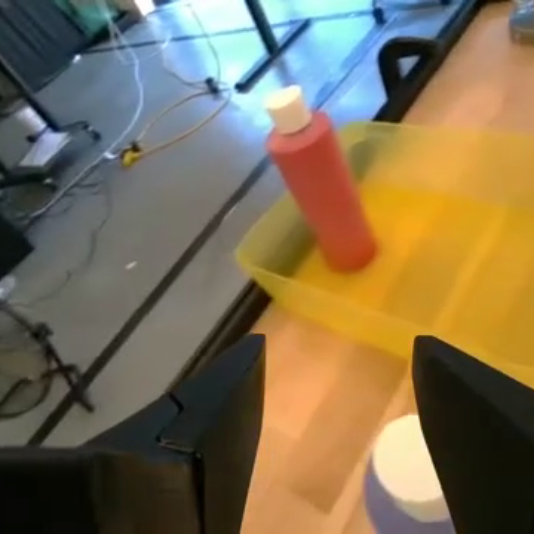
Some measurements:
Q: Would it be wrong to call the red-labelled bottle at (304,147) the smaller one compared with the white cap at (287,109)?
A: yes
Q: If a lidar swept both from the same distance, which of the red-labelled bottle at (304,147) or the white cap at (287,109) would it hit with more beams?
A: the red-labelled bottle
